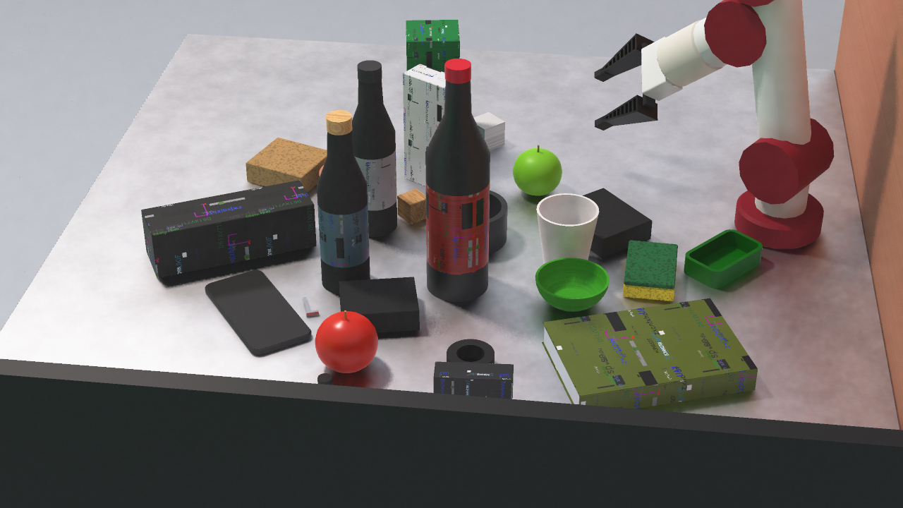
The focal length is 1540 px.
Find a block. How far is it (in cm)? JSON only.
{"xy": [492, 130], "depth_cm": 217.3}
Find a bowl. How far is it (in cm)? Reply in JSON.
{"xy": [572, 283], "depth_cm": 189.5}
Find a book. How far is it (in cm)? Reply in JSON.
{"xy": [648, 355], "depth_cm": 173.5}
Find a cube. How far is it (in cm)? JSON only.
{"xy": [412, 206], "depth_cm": 200.8}
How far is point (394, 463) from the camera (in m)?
1.216
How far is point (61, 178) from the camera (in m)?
3.529
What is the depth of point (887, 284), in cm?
182.6
